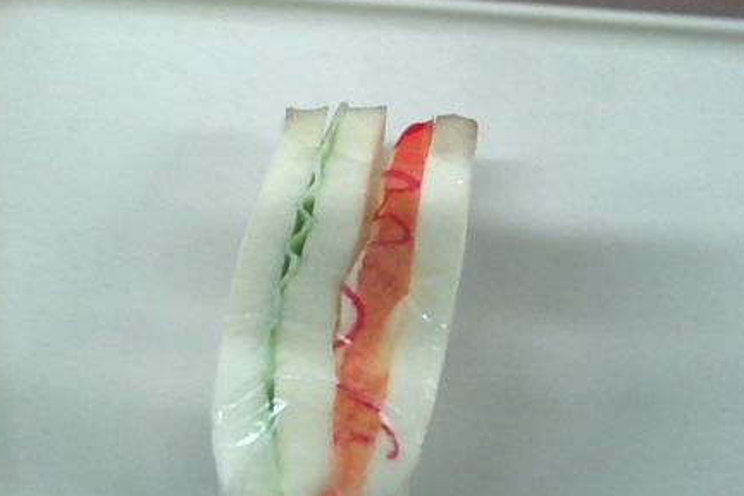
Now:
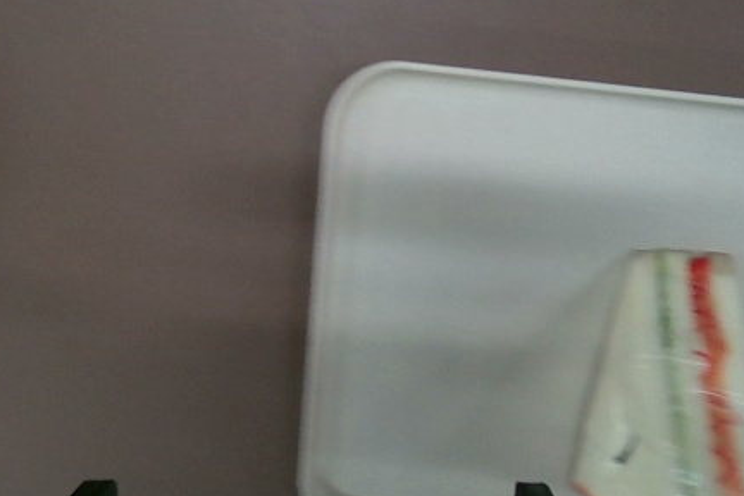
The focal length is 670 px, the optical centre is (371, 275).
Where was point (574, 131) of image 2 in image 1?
[278, 67]
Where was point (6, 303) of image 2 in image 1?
out of view
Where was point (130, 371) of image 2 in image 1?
out of view
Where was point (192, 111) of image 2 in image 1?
out of view
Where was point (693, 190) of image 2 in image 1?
hidden
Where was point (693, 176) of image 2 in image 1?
hidden
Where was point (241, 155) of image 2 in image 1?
out of view
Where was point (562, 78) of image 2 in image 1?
out of view
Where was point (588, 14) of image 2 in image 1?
out of view
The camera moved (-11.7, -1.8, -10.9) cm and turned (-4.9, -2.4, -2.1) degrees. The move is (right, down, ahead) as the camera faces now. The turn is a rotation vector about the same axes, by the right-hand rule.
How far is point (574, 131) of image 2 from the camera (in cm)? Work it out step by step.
Same point in image 1: (278, 67)
Lens distortion: small
With the camera's turn undone = (278, 67) rotated by (4.9, 2.4, 2.1) degrees = (313, 1)
Parallax in x = 313 - 574 = -261 px
Pixels from centre = 313 - 371 = -58 px
Depth = (focal length * move right - pixels from centre * move ahead) / parallax = (670 * (-11.7) - (-58) * (-10.9)) / (-261) = (-7839 - 632.2) / (-261) = -8471.2 / (-261) = 32.5 cm
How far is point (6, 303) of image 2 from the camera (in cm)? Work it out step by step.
Same point in image 1: out of view, so can't triangulate
Depth by eye ≈ 37.2 cm
